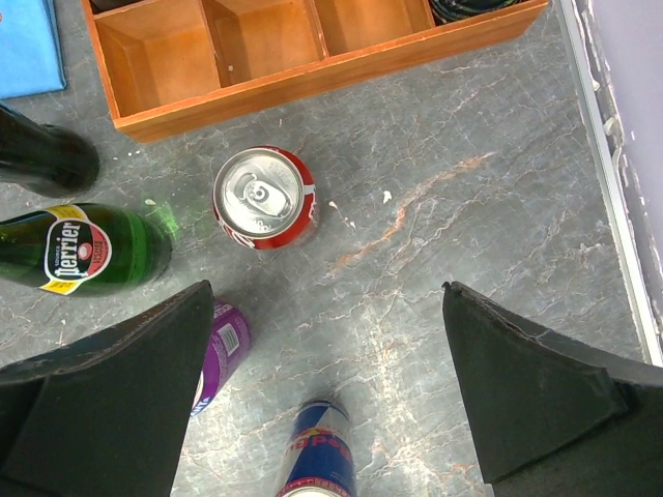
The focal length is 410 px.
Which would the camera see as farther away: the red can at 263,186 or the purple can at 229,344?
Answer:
That's the purple can.
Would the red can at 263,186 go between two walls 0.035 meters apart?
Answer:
No.
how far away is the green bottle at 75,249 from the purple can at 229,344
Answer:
They're about 0.113 meters apart.
